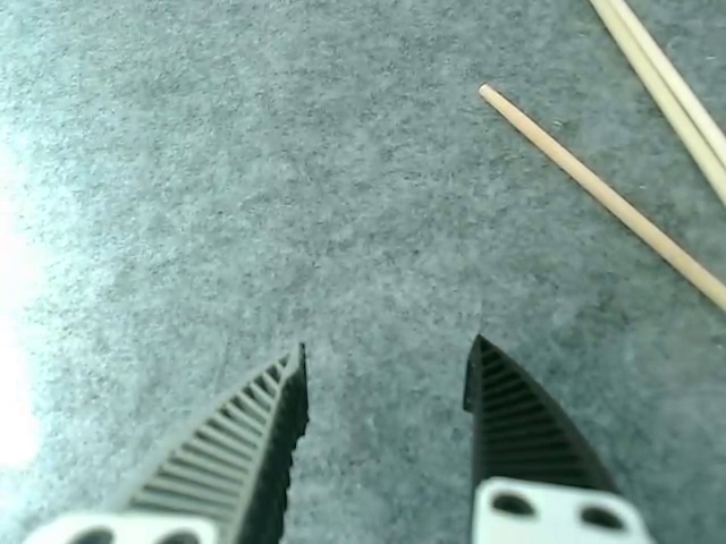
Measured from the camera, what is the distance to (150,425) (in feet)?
0.515

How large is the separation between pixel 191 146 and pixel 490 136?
0.113 m

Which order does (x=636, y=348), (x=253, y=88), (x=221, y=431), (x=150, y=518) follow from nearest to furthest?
(x=150, y=518) < (x=221, y=431) < (x=636, y=348) < (x=253, y=88)

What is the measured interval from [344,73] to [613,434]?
0.513 ft

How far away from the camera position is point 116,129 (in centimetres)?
20.7

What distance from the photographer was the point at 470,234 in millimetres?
167

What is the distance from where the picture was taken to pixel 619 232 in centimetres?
16.0

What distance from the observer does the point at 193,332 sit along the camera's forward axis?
0.167 metres

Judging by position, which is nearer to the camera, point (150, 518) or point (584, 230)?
point (150, 518)

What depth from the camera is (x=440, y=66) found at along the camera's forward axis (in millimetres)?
196

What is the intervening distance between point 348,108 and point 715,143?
122 millimetres

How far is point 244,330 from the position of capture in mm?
165

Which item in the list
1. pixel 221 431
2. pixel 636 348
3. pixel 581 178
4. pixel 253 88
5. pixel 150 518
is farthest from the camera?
pixel 253 88

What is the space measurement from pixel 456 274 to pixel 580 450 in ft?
0.265

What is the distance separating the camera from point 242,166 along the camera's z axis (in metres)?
0.191

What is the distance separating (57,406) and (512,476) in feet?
0.477

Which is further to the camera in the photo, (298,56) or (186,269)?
(298,56)

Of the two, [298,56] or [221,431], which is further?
[298,56]

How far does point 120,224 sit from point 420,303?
0.113 meters

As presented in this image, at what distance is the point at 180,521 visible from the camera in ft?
0.237

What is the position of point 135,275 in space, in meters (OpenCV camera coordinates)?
(-0.078, 0.001, 0.179)

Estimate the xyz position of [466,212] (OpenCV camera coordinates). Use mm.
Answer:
(35, -20, 170)

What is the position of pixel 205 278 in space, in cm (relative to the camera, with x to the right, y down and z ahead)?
(-5.3, 0.2, 17.5)
